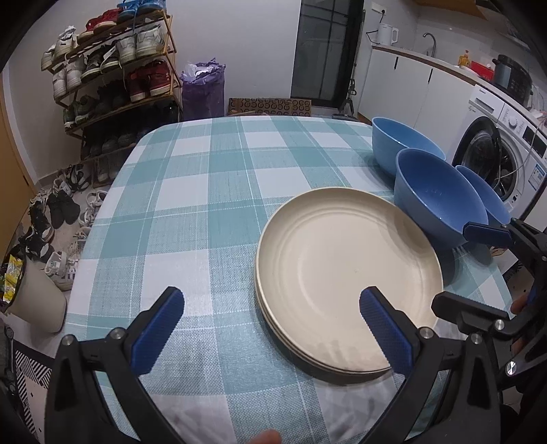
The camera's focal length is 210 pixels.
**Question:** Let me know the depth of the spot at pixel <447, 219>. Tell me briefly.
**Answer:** Approximately 9.8 in.

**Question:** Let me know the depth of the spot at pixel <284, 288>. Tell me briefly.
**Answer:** Approximately 7.3 in.

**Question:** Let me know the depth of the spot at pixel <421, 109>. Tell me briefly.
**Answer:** Approximately 41.0 in.

